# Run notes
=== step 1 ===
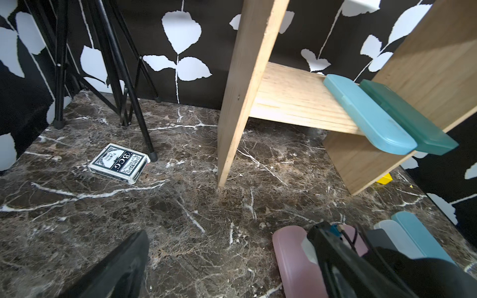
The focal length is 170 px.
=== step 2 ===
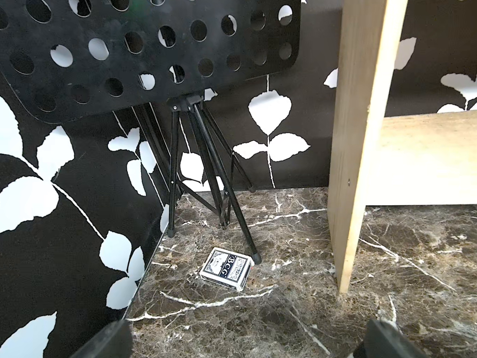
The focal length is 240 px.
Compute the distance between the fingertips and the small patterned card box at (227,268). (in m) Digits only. 0.389
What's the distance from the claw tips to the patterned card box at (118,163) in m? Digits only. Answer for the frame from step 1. 0.358
